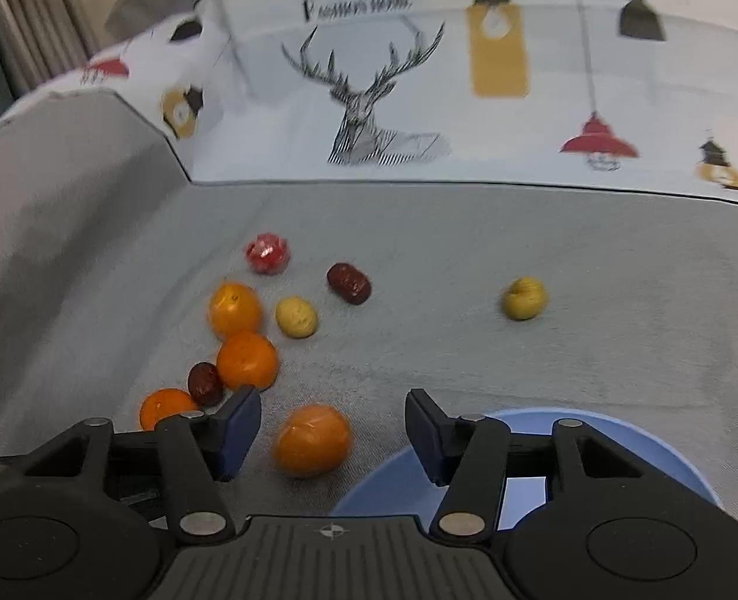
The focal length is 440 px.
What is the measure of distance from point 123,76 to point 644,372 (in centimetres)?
53.5

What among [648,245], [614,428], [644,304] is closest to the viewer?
[614,428]

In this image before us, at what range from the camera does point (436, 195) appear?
36.6 centimetres

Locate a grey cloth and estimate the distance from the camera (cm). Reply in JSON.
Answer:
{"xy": [514, 252], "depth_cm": 30.7}

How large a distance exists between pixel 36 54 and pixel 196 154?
57.3 cm

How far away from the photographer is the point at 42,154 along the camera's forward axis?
28.9 centimetres

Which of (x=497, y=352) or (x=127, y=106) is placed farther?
(x=127, y=106)

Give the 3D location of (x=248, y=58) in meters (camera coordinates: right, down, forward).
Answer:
(-0.145, -0.302, 0.476)

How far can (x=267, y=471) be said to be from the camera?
0.730ft

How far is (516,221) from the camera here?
329 millimetres

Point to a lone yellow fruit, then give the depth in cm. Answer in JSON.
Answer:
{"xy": [524, 298], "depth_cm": 25.9}

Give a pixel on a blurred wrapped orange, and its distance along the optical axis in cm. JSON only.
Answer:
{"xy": [312, 441], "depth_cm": 20.4}

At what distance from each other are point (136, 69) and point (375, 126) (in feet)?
0.914

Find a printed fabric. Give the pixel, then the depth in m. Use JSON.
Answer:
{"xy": [543, 94], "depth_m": 0.391}

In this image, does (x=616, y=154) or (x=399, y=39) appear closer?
(x=616, y=154)

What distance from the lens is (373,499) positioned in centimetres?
18.2

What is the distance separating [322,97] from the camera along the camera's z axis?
0.472 metres

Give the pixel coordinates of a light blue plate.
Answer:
[631, 441]

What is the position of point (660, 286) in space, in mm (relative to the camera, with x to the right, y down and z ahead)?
(203, -8, 257)

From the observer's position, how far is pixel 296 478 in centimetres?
21.6

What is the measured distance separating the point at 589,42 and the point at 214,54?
1.442 feet

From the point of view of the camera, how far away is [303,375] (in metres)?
0.265
